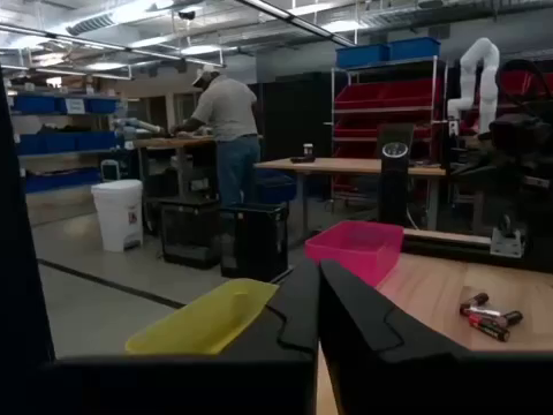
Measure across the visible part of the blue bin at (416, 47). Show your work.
True size ≈ 46.4 cm
Edges: (390, 51), (439, 45)
Size in the image = √((439 - 390)² + (51 - 45)²) = 49 px
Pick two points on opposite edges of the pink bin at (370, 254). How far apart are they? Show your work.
True size ≈ 13.8 cm
Edges: (327, 230), (396, 261)
Size in the image = √((396 - 327)² + (261 - 230)²) = 76 px
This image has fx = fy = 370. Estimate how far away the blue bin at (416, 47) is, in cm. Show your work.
Distance = focal length × true size / size in the image = 370 × 46.4 / 49 = 350.4 cm
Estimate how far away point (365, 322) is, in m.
0.068
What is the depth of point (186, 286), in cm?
262.6
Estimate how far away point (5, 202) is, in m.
1.188
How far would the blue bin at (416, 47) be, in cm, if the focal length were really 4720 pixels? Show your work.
Distance = focal length × true size / size in the image = 4720 × 46.4 / 49 = 4469.6 cm
